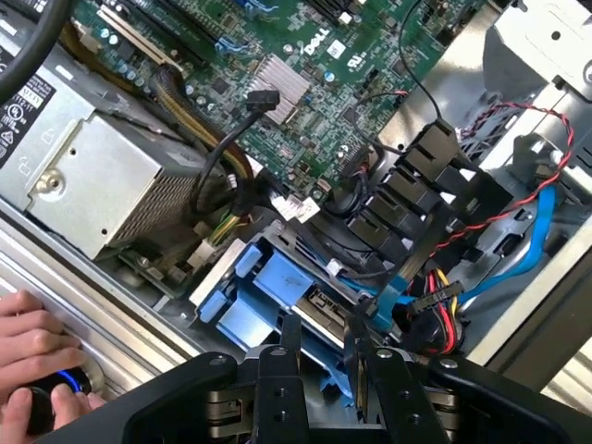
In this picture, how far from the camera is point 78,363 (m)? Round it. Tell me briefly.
In camera coordinates, point 78,363 has a depth of 0.35 meters.
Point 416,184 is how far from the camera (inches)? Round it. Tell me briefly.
Looking through the camera, point 416,184 is about 10 inches away.
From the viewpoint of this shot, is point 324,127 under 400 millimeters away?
Yes
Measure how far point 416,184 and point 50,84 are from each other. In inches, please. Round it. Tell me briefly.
Point 416,184 and point 50,84 are 9 inches apart.
